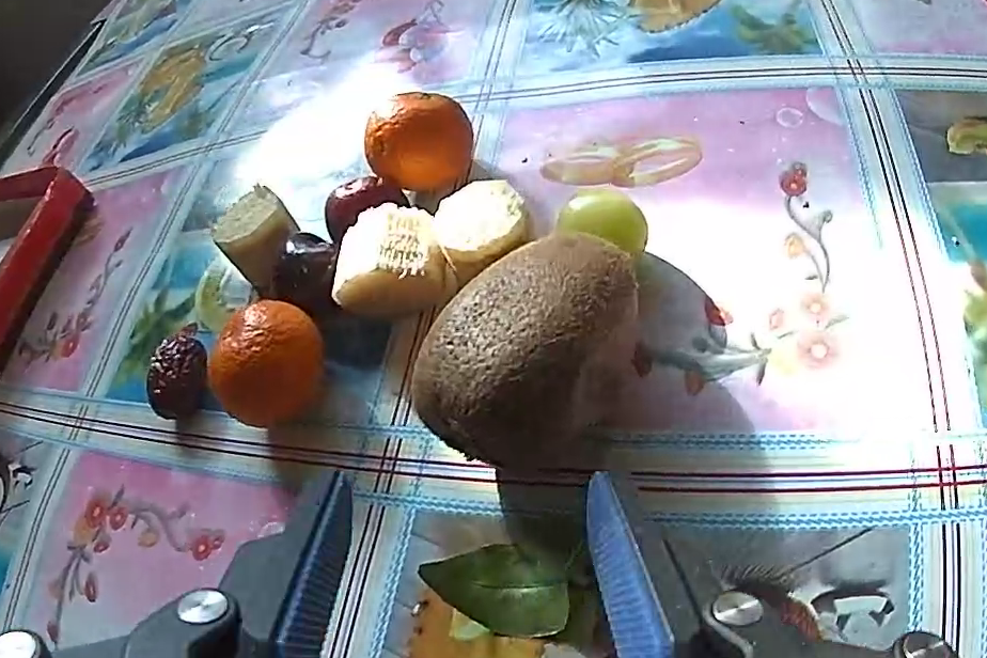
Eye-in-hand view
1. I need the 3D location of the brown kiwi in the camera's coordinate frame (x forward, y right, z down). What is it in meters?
(0.133, 0.012, 0.008)
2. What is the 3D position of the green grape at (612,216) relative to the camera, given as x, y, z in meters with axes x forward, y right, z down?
(0.172, 0.039, -0.028)
